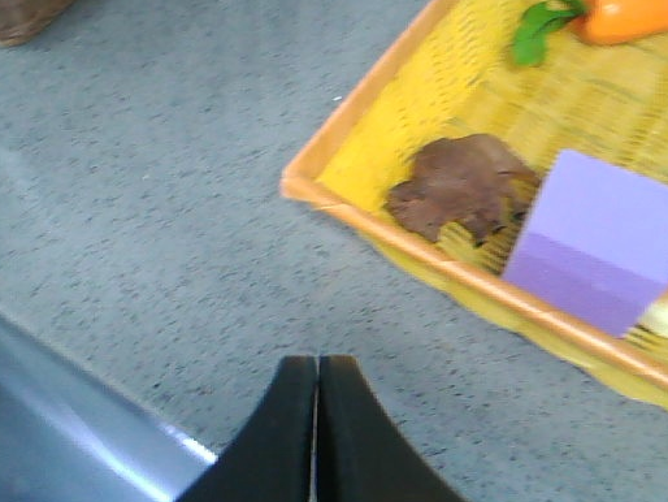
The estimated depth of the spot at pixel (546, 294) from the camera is 12.0 in.
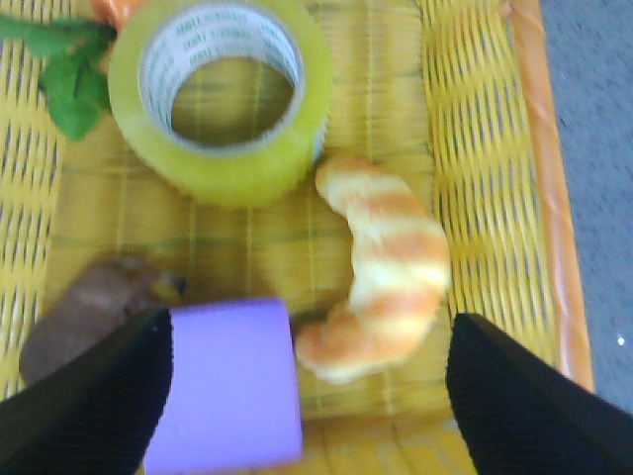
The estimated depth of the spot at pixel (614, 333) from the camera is 11.0 in.
